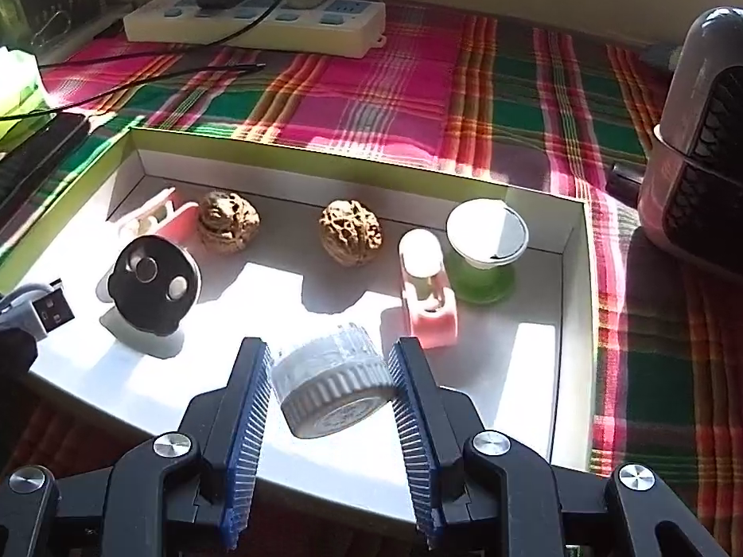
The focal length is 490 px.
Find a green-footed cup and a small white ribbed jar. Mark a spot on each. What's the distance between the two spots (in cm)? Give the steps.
Green-footed cup: pixel (484, 252), depth ≈ 18.4 cm
Small white ribbed jar: pixel (329, 391), depth ≈ 10.0 cm
Offset in the image plane ≈ 6.6 cm
Depth offset = 18.4 − 10.0 = 8.4 cm
Distance = √(offset in the image plane² + depth offset²) = √(6.6² + 8.4²) = 10.7 cm
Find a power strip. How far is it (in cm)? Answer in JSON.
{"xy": [306, 33], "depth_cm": 37.9}
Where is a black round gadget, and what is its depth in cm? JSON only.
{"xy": [156, 288], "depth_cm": 20.2}
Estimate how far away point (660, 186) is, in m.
0.198
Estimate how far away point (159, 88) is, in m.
0.366
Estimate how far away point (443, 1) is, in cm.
45.9
